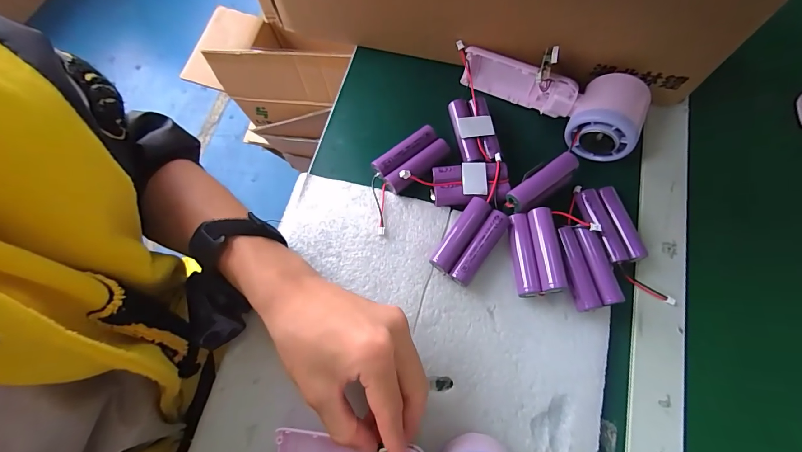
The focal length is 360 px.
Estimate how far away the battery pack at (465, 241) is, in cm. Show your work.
Endpoints: (496, 209), (449, 276)
Physical size ≈ 6.6 cm
Apparent size = √((496 - 449)² + (276 - 209)²) = 82 px
Depth = focal length × physical size / apparent size = 360 × 6.6 / 82 = 29.0 cm
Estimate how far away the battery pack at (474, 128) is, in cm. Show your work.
Endpoints: (464, 99), (482, 161)
Physical size ≈ 6.0 cm
Apparent size = √((482 - 464)² + (161 - 99)²) = 65 px
Depth = focal length × physical size / apparent size = 360 × 6.0 / 65 = 33.2 cm
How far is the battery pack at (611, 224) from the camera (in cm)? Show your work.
Endpoints: (591, 188), (630, 261)
Physical size ≈ 7.0 cm
Apparent size = √((630 - 591)² + (261 - 188)²) = 83 px
Depth = focal length × physical size / apparent size = 360 × 7.0 / 83 = 30.4 cm
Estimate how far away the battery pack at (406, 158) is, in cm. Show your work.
Endpoints: (383, 182), (444, 139)
Physical size ≈ 6.6 cm
Apparent size = √((444 - 383)² + (182 - 139)²) = 75 px
Depth = focal length × physical size / apparent size = 360 × 6.6 / 75 = 31.7 cm
